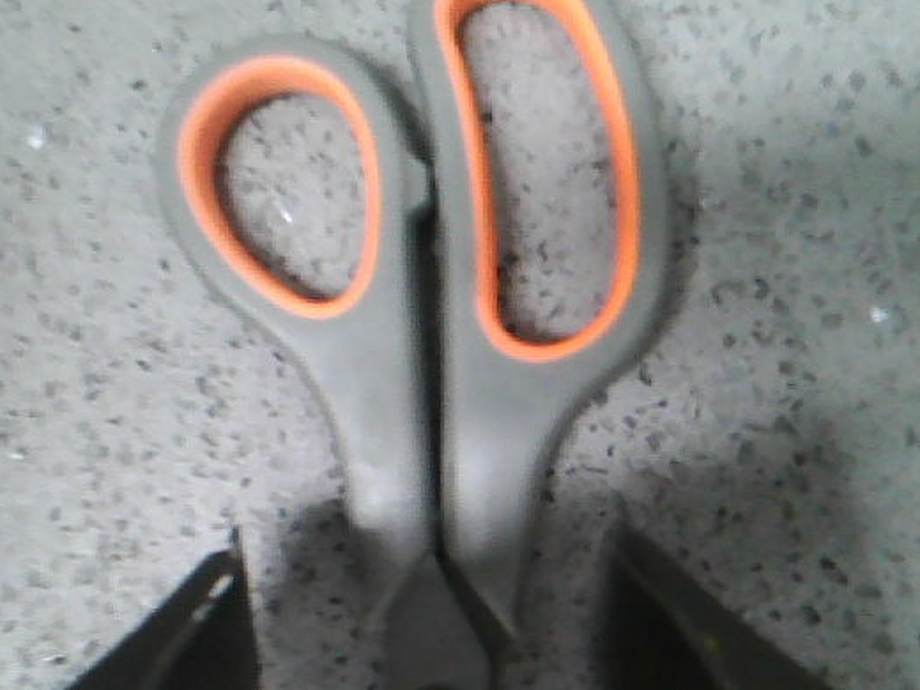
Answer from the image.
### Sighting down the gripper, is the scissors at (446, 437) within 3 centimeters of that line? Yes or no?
yes

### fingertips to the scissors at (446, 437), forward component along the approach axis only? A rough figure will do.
about 0.02 meters

